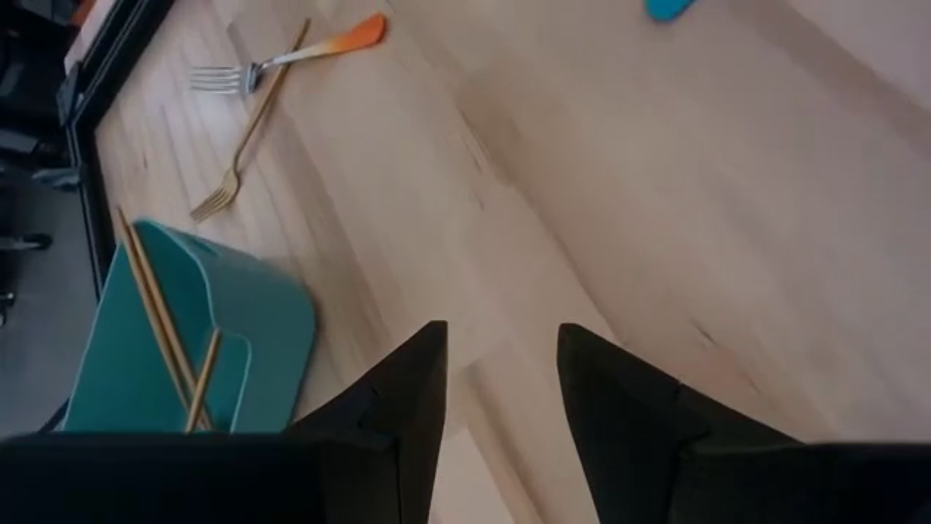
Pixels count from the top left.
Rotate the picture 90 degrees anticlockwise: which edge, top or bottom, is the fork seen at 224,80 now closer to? Bottom
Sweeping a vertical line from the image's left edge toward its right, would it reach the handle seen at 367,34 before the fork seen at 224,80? No
